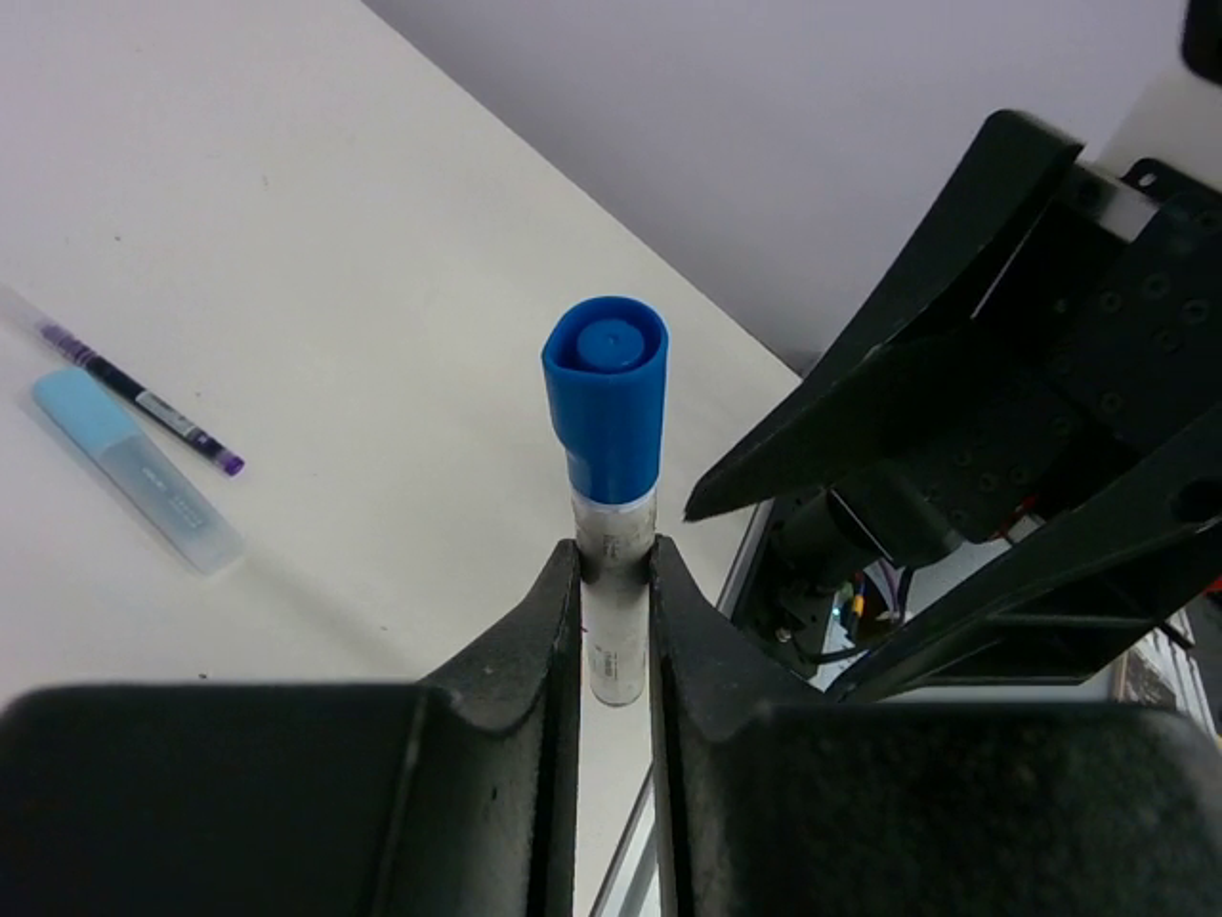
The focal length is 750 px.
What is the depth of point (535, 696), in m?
0.07
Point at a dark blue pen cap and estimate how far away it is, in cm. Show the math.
Pixel: (604, 352)
Edges: (550, 400), (663, 400)
Apparent size = 663 - 550 = 113 px
Physical size ~ 1.6 cm
Depth = focal length * physical size / apparent size = 750 * 1.6 / 113 = 10.6 cm
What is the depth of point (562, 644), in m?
0.09
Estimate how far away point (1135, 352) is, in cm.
17.0
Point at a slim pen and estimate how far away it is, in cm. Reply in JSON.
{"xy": [20, 310], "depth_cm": 36.4}
